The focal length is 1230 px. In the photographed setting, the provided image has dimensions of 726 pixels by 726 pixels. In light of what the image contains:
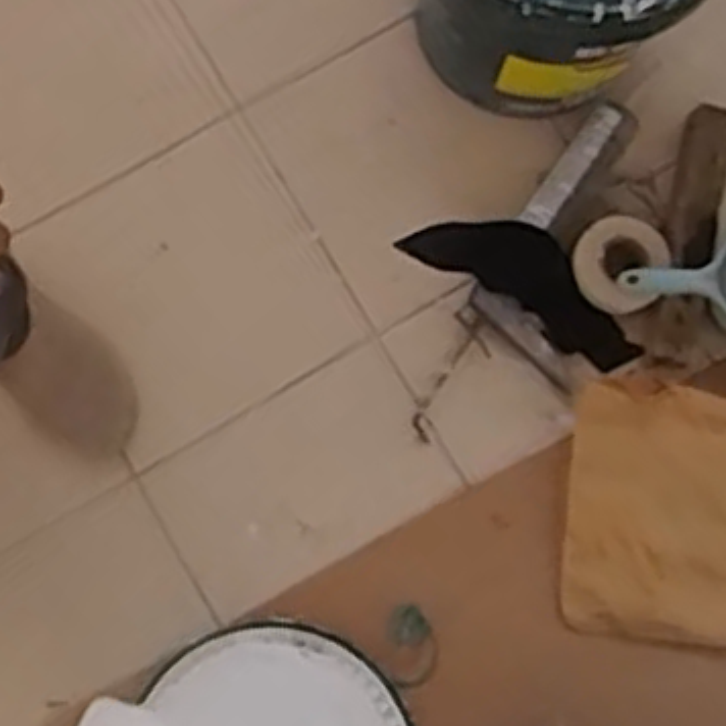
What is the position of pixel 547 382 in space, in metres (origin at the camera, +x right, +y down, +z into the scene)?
(0.204, 0.021, 1.383)

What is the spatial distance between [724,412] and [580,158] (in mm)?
321

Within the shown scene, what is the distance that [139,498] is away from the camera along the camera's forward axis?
1.36 meters

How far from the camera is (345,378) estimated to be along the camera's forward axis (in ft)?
4.53

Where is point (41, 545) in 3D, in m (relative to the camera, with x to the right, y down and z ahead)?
(-0.355, 0.201, 1.349)

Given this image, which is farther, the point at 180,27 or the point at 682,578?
the point at 180,27

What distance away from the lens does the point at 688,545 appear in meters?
1.34

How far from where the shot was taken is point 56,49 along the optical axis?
1.44 metres

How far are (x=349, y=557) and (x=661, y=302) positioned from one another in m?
0.44

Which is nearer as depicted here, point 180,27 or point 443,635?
point 443,635

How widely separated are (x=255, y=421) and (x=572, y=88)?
19.85 inches

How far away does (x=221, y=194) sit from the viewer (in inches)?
56.43

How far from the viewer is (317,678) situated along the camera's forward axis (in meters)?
1.32

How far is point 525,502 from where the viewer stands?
136.1 centimetres

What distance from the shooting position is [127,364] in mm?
1385

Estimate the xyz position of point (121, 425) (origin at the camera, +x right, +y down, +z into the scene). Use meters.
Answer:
(-0.261, 0.067, 1.317)

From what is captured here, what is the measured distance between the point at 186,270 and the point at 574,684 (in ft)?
2.04

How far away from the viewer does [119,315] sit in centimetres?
140.4

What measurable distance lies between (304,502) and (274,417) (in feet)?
0.33

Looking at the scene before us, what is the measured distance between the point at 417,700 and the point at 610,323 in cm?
46.0
